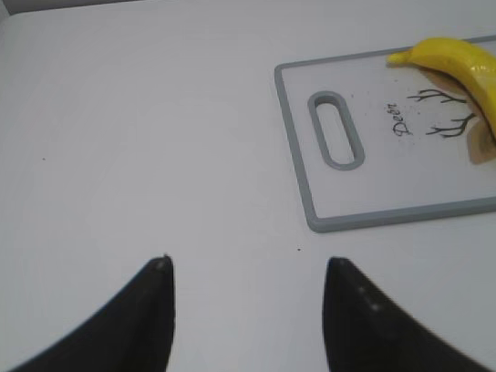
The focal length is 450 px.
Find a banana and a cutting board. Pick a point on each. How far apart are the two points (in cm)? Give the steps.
Banana: at (480, 71), depth ≈ 44.5 cm
Cutting board: at (393, 145), depth ≈ 43.4 cm
Difference in the image plane ≈ 11.4 cm
Depth difference = 44.5 - 43.4 = 1.1 cm
Straight-line distance = √(difference in the image plane² + depth difference²) = √(11.4² + 1.1²) = 11.5 cm
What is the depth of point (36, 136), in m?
0.50
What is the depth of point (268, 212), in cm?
40.6
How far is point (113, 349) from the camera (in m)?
0.08
